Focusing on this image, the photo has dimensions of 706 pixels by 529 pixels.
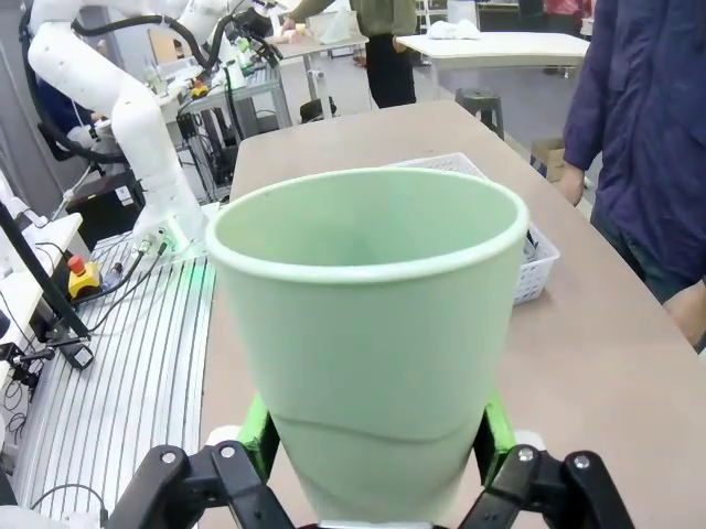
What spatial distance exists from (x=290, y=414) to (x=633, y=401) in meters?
0.367

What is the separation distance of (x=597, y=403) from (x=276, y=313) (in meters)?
0.365

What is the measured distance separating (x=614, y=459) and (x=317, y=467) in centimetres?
31.5

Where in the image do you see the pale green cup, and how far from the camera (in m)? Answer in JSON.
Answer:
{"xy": [370, 343], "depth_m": 0.068}

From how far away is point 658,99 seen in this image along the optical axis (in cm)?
38.4

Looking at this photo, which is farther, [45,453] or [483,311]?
[45,453]

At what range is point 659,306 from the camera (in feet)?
1.186

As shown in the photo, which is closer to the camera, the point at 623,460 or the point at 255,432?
the point at 255,432

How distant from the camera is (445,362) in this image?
74mm

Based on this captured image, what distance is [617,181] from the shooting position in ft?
1.752

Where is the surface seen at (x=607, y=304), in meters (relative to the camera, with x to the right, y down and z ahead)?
(0.296, 0.031, 0.389)

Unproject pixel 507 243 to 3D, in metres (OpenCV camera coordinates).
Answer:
(0.029, -0.006, 0.067)

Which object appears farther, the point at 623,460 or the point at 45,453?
the point at 45,453

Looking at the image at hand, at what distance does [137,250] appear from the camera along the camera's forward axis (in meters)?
0.818

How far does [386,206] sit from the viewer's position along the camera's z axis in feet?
0.403

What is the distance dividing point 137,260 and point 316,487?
87.0 cm

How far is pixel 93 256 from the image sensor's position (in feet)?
2.920

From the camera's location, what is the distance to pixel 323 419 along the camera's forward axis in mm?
84
